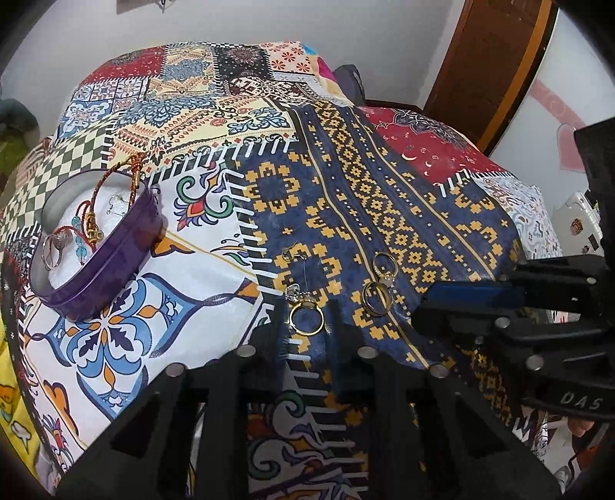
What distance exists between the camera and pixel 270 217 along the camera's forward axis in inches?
6.19

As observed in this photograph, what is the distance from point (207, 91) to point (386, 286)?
1.708 feet

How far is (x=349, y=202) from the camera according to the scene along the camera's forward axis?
0.588ft

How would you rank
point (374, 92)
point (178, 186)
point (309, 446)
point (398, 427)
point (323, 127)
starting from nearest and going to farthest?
point (398, 427) < point (309, 446) < point (178, 186) < point (323, 127) < point (374, 92)

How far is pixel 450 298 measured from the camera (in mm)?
110

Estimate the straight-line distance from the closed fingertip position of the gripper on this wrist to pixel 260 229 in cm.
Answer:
6.0

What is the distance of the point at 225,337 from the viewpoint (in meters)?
0.107

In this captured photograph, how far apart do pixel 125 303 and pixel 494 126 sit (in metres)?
1.280

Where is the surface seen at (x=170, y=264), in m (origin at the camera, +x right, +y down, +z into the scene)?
(-0.081, 0.009, 0.121)

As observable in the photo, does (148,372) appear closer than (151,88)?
Yes

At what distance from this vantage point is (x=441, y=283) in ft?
0.389

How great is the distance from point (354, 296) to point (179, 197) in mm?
137

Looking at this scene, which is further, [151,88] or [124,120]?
[151,88]

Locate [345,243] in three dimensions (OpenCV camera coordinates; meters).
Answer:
(0.024, -0.003, 0.154)

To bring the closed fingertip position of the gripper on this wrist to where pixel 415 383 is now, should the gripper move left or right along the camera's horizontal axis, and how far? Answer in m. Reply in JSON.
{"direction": "right", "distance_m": 0.036}

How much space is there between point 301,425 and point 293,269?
8.6 centimetres

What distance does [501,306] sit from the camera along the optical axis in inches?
3.43

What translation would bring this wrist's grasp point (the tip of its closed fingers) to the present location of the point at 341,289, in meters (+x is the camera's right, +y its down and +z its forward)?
(0.019, -0.010, 0.005)

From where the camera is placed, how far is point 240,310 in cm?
11.7

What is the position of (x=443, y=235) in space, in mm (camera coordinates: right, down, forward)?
(96, -9, 149)

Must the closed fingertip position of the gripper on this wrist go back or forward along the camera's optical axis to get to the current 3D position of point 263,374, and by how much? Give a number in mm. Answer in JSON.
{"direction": "back", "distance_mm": 60}

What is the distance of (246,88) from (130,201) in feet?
1.512

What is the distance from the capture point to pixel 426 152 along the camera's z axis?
0.192m

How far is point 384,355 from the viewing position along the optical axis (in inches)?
2.98

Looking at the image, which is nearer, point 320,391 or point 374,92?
point 320,391

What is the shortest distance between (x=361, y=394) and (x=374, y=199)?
0.151m

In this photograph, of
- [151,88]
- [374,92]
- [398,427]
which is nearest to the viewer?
[398,427]
